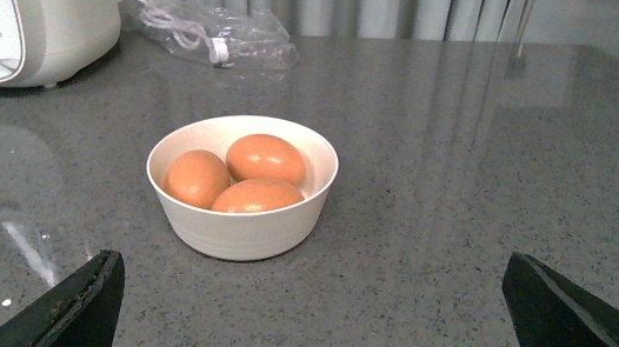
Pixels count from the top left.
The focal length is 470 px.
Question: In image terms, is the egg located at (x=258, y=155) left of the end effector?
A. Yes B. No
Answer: A

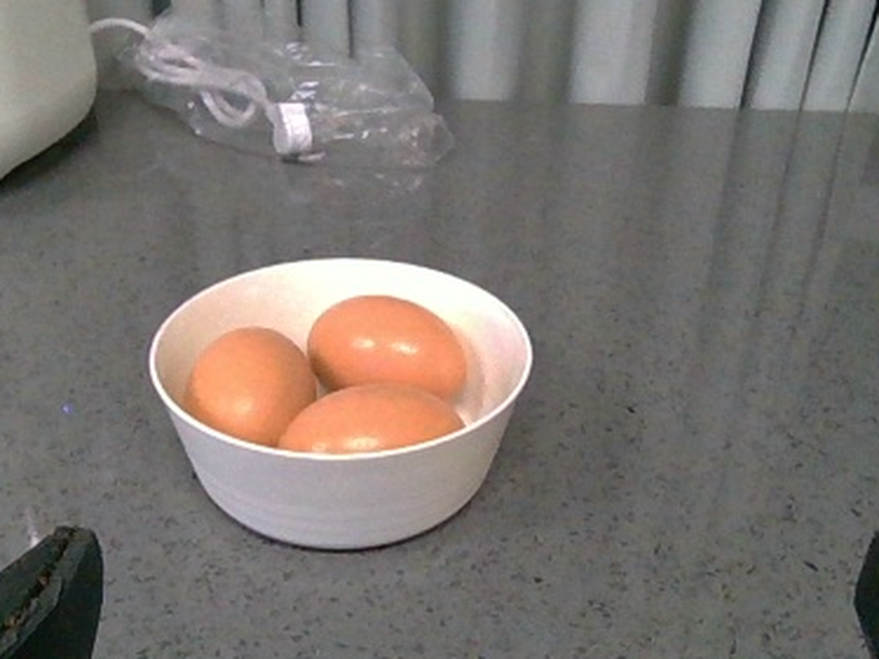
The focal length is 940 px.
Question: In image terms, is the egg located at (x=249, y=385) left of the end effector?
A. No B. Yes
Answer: B

